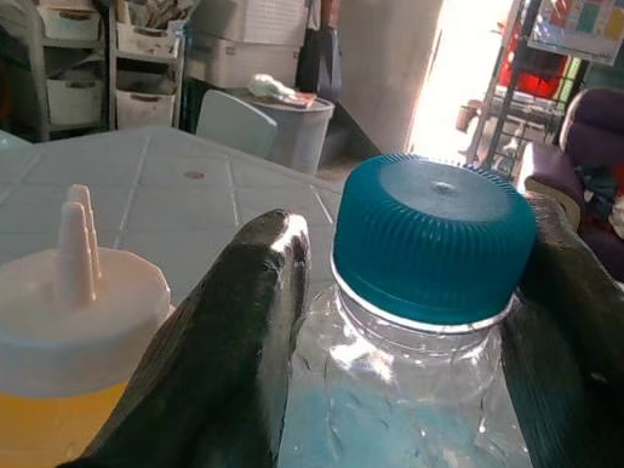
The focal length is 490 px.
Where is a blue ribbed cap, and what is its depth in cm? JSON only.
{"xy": [435, 237], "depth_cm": 6.8}
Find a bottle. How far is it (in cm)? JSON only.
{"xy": [427, 273], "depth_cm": 6.9}
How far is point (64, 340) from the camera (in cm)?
12.7
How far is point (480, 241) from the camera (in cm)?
6.8
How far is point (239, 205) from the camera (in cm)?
54.7
